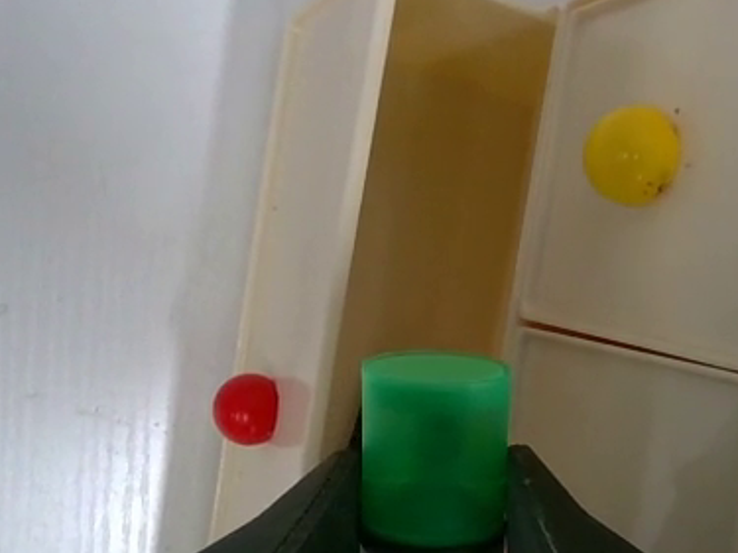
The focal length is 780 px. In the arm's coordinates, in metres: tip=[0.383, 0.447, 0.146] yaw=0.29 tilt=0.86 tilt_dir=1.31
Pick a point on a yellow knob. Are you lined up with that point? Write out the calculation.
Yellow knob: at (632, 154)
Spot straight below the gripper: (433, 466)
Error right in the image ~ 0.038 m
Error up in the image ~ 0.058 m
Image right, in the arm's axes = (cos(yaw), sin(yaw)) = (cos(0.29), sin(0.29)) = (0.958, 0.286)
Image up, in the arm's axes = (-sin(yaw), cos(yaw)) = (-0.286, 0.958)
Move = error right * image right + error up * image up = 0.038 * (0.958, 0.286) + 0.058 * (-0.286, 0.958) = (0.020, 0.066) m
Target = tip + move = (0.383, 0.447) + (0.020, 0.066) = (0.403, 0.513) m
Distance to move = sqrt(0.020**2 + 0.066**2) = 0.069 m
Lined up (within 0.02 m)? 0.069 >= 0.02, so no
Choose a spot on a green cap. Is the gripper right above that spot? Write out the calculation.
Green cap: at (433, 449)
Spot straight below the gripper: (433, 466)
Error right in the image ~ -0.010 m
Error up in the image ~ 0.009 m
Image right, in the arm's axes = (cos(yaw), sin(yaw)) = (cos(0.29), sin(0.29)) = (0.958, 0.286)
Image up, in the arm's axes = (-sin(yaw), cos(yaw)) = (-0.286, 0.958)
Move = error right * image right + error up * image up = -0.010 * (0.958, 0.286) + 0.009 * (-0.286, 0.958) = (-0.012, 0.006) m
Target = tip + move = (0.383, 0.447) + (-0.012, 0.006) = (0.371, 0.453) m
Distance to move = sqrt((-0.012)**2 + 0.006**2) = 0.013 m
Lined up (within 0.02 m)? 0.013 < 0.02, so yes
